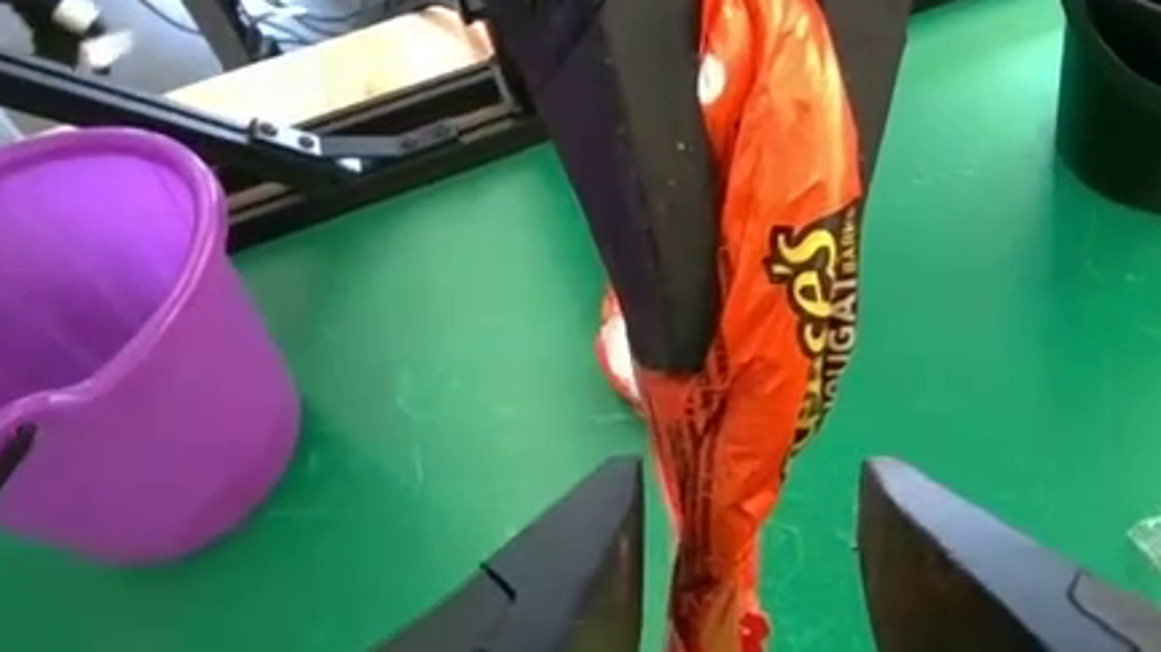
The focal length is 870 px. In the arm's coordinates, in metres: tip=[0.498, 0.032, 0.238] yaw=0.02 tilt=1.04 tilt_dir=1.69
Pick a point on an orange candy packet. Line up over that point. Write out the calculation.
Orange candy packet: pixel (749, 285)
Spot straight below the gripper: (772, 508)
Error right in the image ≈ 0.001 m
Error up in the image ≈ 0.005 m
Image right, in the arm's axes = (cos(yaw), sin(yaw)) = (cos(0.02), sin(0.02)) = (1.000, 0.020)
Image up, in the arm's axes = (-sin(yaw), cos(yaw)) = (-0.020, 1.000)
Move = error right × image right + error up × image up = 0.001 × (1.000, 0.020) + 0.005 × (-0.020, 1.000) = (0.001, 0.005) m
Target = tip + move = (0.498, 0.032) + (0.001, 0.005) = (0.499, 0.037) m
Distance to move = √(0.001² + 0.005²) = 0.005 m
Lined up already (within 0.02 m)? 0.005 < 0.02, so yes
